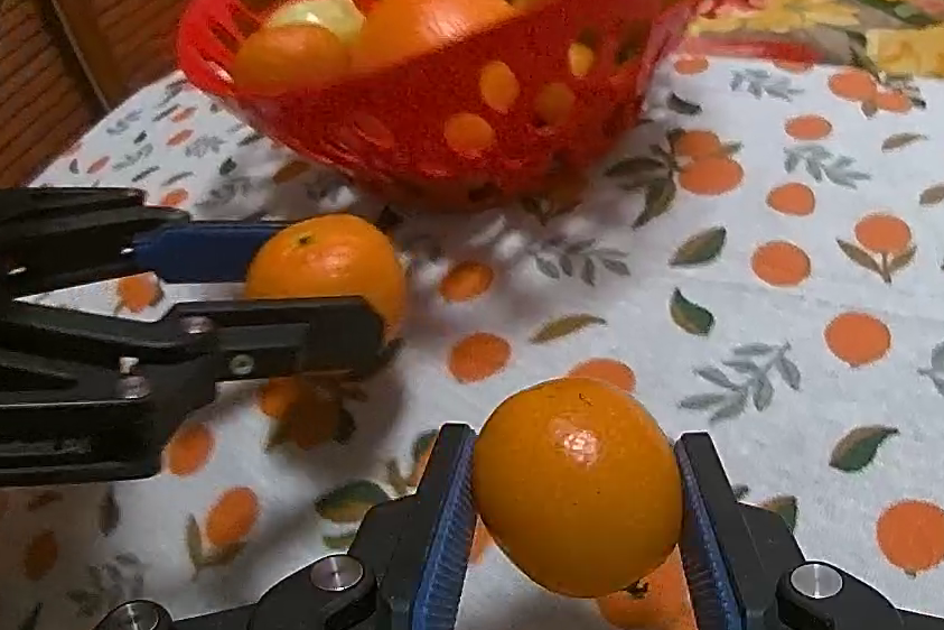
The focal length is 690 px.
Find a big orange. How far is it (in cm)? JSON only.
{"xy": [576, 472], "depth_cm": 10.2}
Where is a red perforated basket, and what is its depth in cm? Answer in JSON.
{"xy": [408, 128], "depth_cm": 19.8}
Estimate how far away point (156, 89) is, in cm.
48.0
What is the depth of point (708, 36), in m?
0.951
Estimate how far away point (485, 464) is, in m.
0.110
